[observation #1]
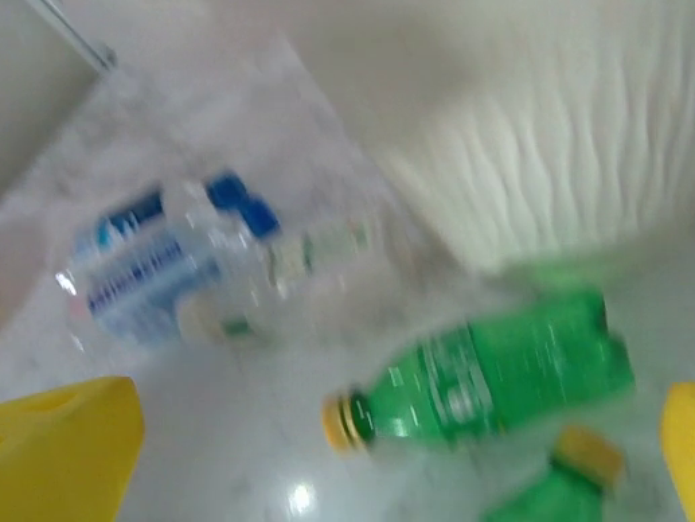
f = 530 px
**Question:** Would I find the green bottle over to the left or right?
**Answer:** right

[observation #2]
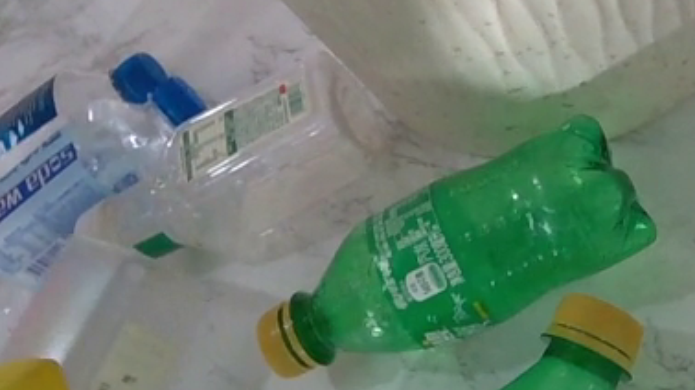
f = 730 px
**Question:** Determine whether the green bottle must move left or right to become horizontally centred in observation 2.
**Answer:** left

